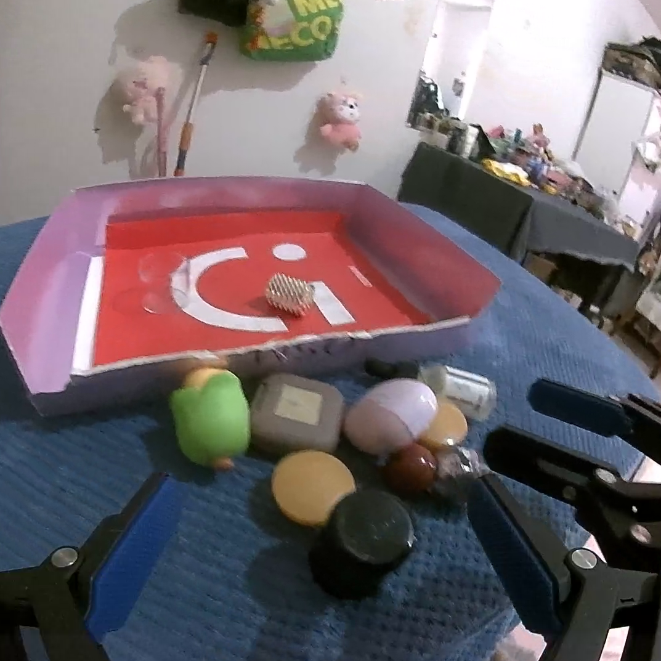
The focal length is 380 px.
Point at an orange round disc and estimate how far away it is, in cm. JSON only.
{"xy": [313, 486], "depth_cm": 16.7}
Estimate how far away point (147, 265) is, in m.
0.307
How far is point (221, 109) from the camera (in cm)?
107.5
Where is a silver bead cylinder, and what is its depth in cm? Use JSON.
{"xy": [286, 293], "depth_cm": 28.1}
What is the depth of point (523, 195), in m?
1.033
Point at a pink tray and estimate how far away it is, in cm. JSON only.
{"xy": [41, 286], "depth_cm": 19.8}
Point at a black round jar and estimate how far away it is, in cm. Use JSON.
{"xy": [363, 543], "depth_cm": 12.3}
